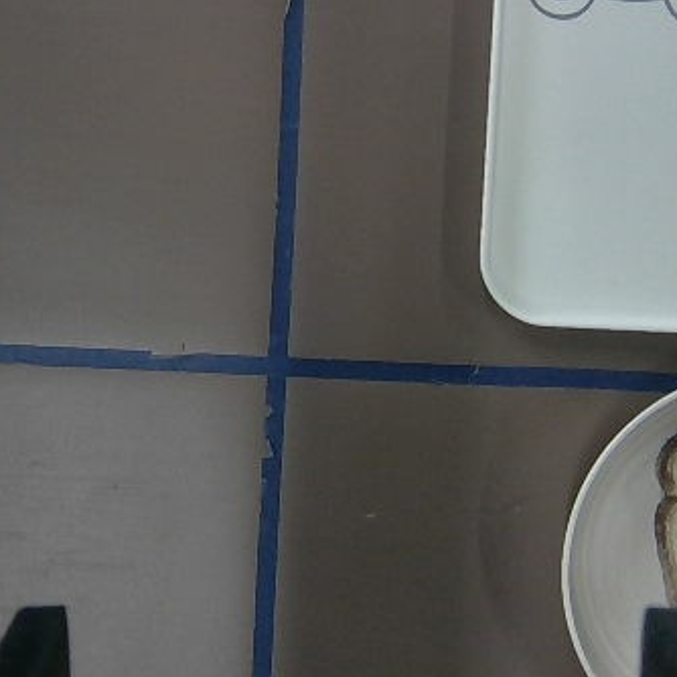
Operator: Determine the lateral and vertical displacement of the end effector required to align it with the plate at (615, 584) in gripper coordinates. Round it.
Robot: Right 6 inches / down 5 inches.
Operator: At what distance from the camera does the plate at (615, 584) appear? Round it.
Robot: Around 19 inches.
